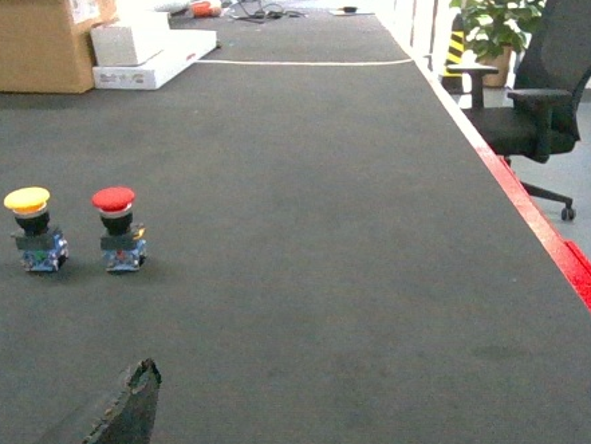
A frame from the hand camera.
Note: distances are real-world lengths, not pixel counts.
**How far is the point at (169,409) located from the point at (299,307)?**
Looks like 15.1 centimetres.

**How far is the point at (109,401) located from the point at (391,419)?**
Looks like 31.5 centimetres.

**How far is the point at (190,105) located from the point at (196,145)?**
Looks like 23.6 centimetres.

**Can you tell me whether the point at (302,137) or the point at (169,409) is closer to the camera?**
the point at (169,409)

**Let me know the depth of the point at (391,419).**
Depth: 36.4 centimetres.

**Tell me the distance from the viewpoint to the point at (109,401).**
About 8.5 centimetres from the camera.

**What's the distance to the point at (299,307) from the camera position?**
The camera is 48.3 centimetres from the point at (299,307).

